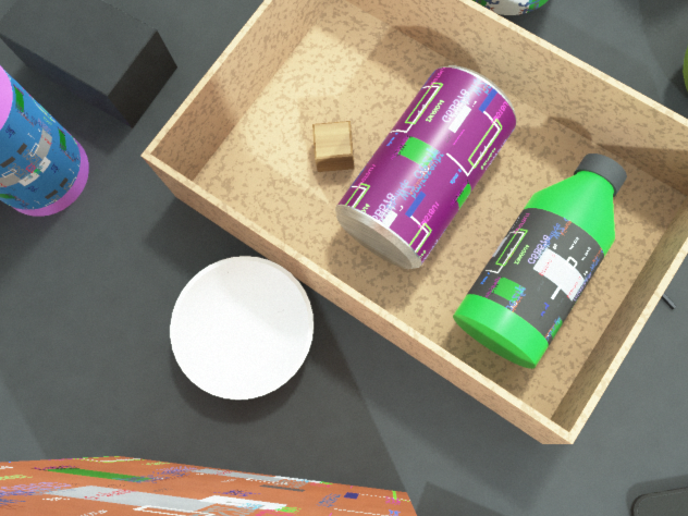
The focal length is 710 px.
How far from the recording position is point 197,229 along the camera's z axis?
498mm

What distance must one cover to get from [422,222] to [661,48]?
0.791 feet

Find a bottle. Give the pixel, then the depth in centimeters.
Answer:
[543, 263], 41.5 centimeters

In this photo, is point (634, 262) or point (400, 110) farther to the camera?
point (400, 110)

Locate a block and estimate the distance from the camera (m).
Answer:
[333,146], 0.477 m

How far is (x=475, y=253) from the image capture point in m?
0.479

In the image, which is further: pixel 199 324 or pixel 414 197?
pixel 199 324

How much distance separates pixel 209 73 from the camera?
44.4 centimetres

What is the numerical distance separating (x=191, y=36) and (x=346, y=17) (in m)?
0.119

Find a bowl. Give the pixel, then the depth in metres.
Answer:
[242,328], 0.474 metres

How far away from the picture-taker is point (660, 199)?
481 mm

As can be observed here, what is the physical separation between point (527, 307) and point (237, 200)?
213mm

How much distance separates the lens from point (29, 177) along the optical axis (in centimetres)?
45.3

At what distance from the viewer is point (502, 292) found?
0.415m

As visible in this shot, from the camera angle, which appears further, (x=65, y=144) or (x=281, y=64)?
(x=281, y=64)

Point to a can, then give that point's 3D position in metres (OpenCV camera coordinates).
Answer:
(427, 166), at (0.050, -0.056, 0.427)

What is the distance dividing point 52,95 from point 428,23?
28.4 cm

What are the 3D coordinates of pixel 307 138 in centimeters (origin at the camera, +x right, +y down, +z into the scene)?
(-2.6, -8.6, 50.7)

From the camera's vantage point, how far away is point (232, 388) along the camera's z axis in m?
0.449

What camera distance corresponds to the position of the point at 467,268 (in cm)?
47.7

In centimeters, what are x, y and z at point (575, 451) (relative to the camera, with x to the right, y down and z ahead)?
(14.6, 12.2, 44.6)
